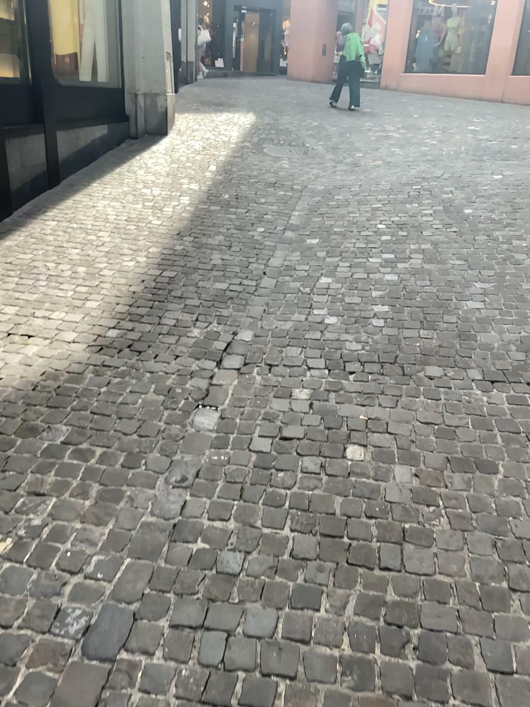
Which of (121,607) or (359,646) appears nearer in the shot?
(359,646)

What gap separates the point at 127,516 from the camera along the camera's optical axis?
6.78 ft

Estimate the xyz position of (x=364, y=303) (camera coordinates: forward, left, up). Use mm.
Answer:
(3656, -621, 259)

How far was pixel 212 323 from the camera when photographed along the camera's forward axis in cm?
343

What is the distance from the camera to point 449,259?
13.9 feet

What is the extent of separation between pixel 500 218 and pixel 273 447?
3.51 meters

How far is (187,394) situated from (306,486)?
81cm

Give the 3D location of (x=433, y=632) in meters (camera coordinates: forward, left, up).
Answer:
(1.66, -0.48, -0.81)

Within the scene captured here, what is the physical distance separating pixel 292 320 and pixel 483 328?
3.51ft

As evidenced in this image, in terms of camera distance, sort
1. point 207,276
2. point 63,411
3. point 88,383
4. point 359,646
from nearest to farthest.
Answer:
point 359,646 → point 63,411 → point 88,383 → point 207,276

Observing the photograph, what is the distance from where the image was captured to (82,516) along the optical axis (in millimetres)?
2055

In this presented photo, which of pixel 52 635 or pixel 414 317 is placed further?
pixel 414 317

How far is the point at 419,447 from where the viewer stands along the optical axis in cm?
241

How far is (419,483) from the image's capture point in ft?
7.29

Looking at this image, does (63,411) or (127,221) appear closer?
(63,411)

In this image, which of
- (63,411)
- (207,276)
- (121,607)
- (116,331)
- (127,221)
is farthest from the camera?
(127,221)

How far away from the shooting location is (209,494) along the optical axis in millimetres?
2174

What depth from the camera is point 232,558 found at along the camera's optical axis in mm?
1909

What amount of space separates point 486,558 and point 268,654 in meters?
0.78

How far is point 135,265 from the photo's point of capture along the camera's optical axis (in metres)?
4.17

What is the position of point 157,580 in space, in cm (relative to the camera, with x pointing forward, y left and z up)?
(183, 33, -72)

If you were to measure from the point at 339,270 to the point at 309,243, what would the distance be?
58 centimetres

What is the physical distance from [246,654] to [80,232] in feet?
12.7
